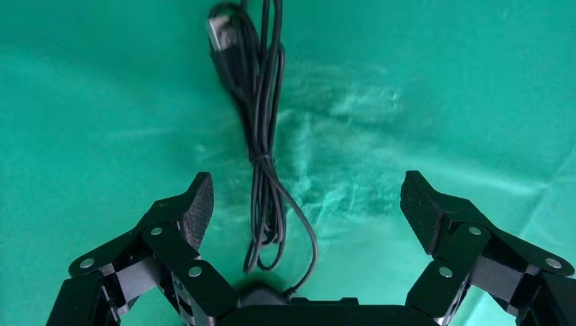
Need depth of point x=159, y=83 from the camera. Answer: about 15.5 cm
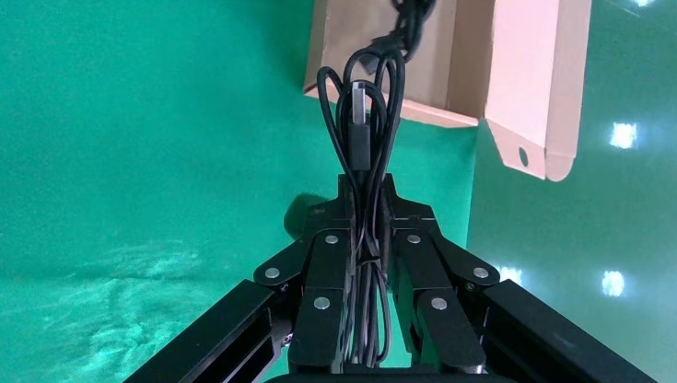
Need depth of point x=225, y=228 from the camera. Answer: about 36.4 cm
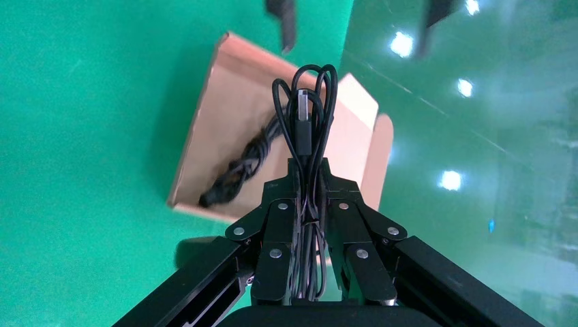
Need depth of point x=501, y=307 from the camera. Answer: about 7.1 cm
